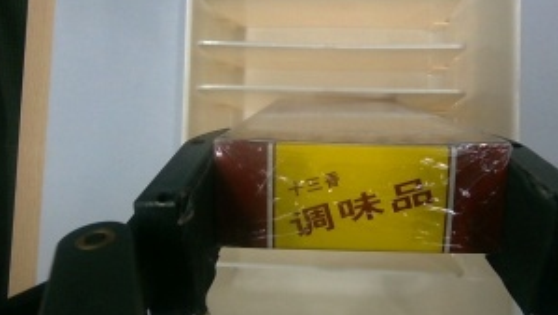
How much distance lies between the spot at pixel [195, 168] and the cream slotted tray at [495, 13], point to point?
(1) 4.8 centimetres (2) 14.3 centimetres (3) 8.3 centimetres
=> (2) 14.3 centimetres
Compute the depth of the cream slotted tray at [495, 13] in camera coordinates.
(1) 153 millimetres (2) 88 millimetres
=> (1) 153 millimetres
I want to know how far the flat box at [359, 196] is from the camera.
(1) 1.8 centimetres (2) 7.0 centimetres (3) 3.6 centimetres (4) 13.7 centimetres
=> (2) 7.0 centimetres
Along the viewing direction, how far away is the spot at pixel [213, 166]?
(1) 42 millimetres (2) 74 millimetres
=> (2) 74 millimetres
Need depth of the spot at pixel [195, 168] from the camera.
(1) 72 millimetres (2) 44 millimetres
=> (1) 72 millimetres
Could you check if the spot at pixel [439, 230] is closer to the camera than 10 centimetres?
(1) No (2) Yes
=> (2) Yes
